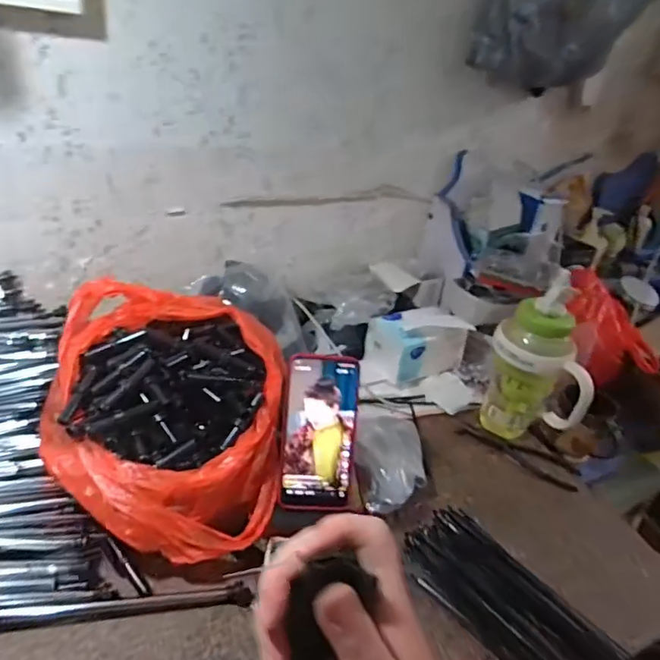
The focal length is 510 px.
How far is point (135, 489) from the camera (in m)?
0.488
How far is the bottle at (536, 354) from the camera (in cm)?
71.5
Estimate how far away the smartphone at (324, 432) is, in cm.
54.6
